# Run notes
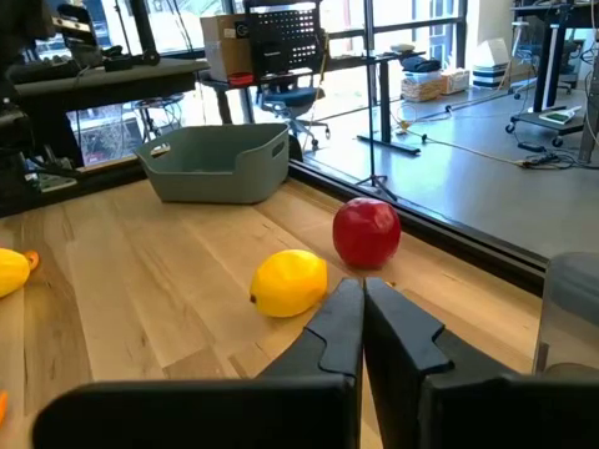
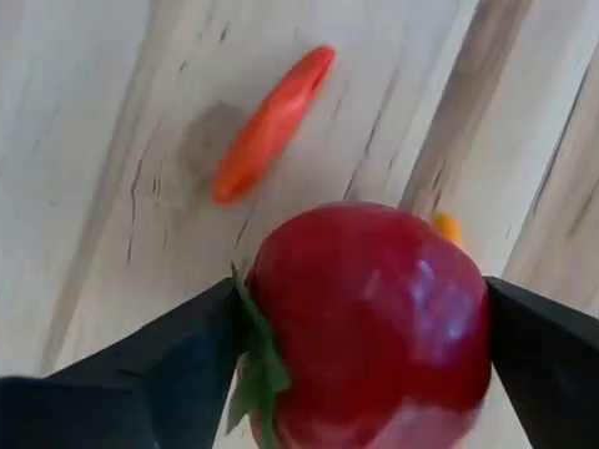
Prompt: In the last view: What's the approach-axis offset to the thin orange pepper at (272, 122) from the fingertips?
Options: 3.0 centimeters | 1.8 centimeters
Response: 3.0 centimeters

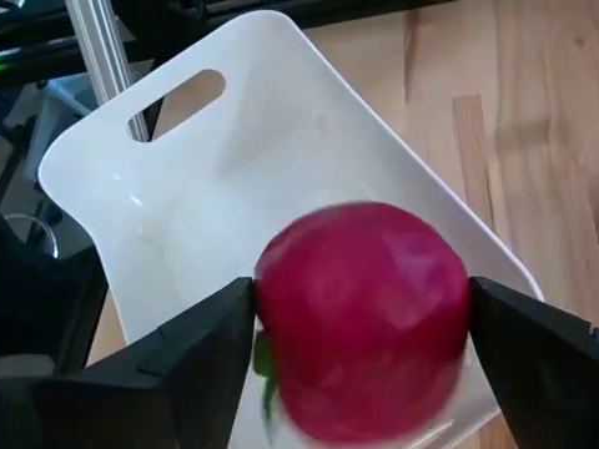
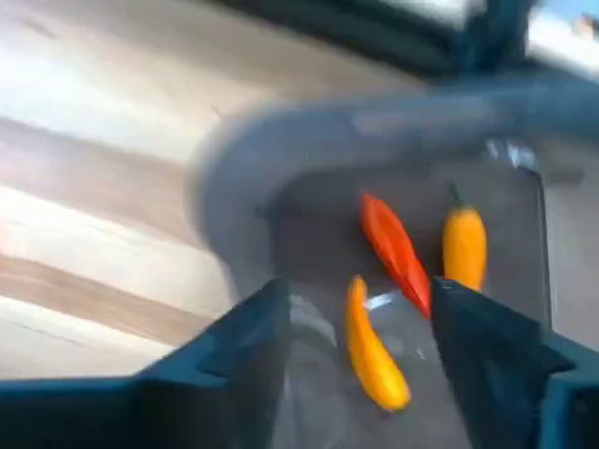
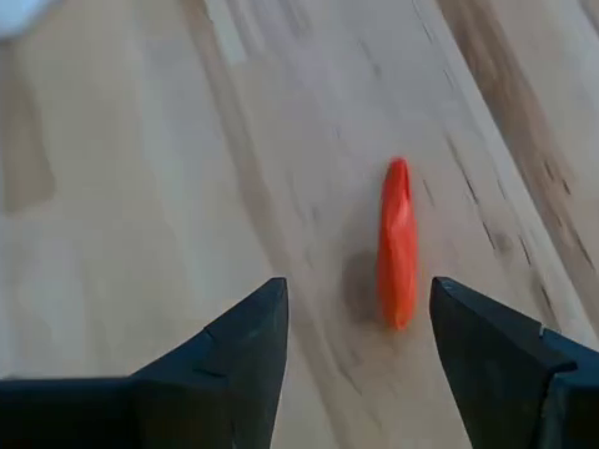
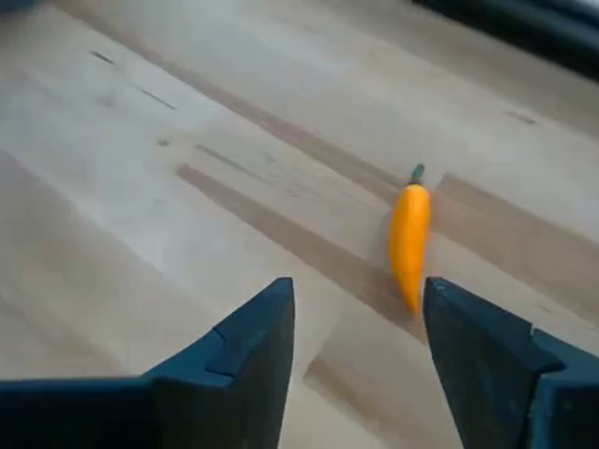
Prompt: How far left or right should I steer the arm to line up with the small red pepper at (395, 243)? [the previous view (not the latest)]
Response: 1.1 centimeters to the right

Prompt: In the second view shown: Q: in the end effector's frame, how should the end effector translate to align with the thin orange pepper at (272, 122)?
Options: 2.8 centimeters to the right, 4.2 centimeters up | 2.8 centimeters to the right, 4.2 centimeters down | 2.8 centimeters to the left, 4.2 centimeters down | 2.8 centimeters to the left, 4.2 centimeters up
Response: 2.8 centimeters to the left, 4.2 centimeters up

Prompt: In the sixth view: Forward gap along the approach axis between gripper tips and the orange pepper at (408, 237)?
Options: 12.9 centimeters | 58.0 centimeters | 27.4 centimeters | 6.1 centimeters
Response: 6.1 centimeters

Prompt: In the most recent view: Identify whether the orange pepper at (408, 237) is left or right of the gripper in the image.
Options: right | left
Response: right

